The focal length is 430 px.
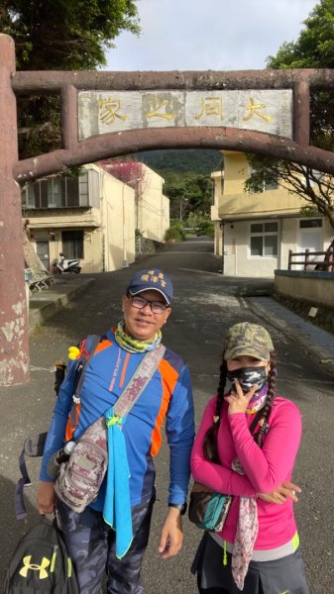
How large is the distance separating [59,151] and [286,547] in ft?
16.2

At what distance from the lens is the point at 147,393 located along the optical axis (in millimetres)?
1725

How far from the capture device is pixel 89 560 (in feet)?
5.72

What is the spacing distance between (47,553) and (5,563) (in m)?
1.13

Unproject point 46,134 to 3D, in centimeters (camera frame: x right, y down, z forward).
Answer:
(-291, -392, 1031)

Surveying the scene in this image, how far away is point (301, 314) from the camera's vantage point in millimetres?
11844

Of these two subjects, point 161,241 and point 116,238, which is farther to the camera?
point 161,241

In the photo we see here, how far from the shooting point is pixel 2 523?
2.77 meters

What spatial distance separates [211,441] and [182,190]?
55233 millimetres

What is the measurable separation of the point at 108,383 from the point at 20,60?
354 inches

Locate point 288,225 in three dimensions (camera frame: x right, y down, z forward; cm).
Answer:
(590, -348, 2075)

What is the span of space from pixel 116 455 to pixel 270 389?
25.4 inches

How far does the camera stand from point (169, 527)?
175 cm

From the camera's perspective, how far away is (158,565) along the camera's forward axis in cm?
246

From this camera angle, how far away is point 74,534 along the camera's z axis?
1.73 m

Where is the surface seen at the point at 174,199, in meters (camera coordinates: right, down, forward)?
(1.05, -12.92, 56.78)

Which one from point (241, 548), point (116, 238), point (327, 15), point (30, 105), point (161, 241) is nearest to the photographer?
point (241, 548)

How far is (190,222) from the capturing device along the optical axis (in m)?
59.4

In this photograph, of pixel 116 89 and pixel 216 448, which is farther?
pixel 116 89

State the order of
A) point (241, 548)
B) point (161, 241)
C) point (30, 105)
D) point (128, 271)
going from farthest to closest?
point (161, 241), point (128, 271), point (30, 105), point (241, 548)

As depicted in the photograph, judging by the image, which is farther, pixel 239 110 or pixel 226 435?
pixel 239 110

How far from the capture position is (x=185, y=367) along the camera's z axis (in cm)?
188

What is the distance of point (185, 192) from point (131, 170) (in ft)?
69.7
